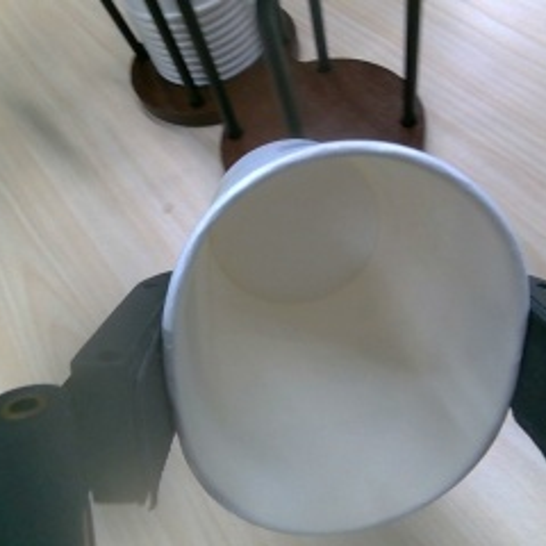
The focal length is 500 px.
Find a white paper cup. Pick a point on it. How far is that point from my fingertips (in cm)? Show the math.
Where the fingertips would meet: at (338, 301), depth ≈ 11.2 cm
White paper cup: at (344, 317), depth ≈ 14.4 cm
Ahead = object depth - fingertip depth = 14.4 - 11.2 = 3.2 cm
Right of the fingertips ≈ 0.4 cm
Down from the fingertips ≈ 0.7 cm
Total distance = √(ahead² + right² + down²) = √(3.2² + 0.4² + 0.7²) = 3.3 cm
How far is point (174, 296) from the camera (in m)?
0.075
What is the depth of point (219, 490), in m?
0.079
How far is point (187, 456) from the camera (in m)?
0.078
